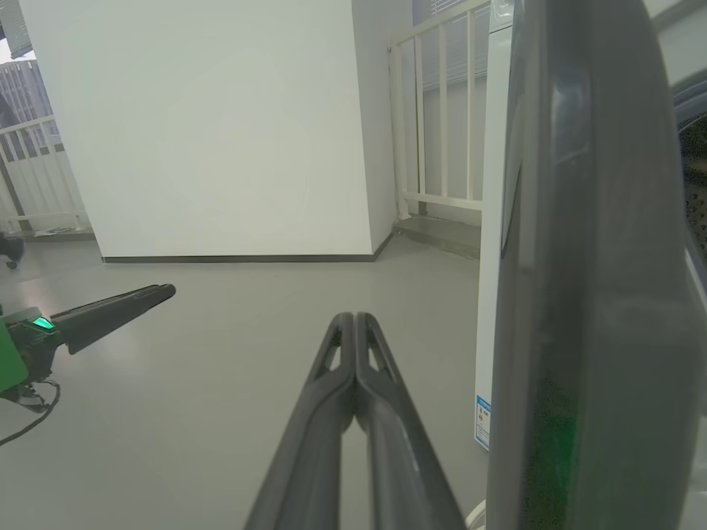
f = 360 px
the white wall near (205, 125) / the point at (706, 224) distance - 190 cm
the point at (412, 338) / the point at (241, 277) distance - 105 cm
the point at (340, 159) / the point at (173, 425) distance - 128 cm
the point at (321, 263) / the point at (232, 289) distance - 49 cm
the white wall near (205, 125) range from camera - 178 cm
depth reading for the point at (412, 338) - 112 cm
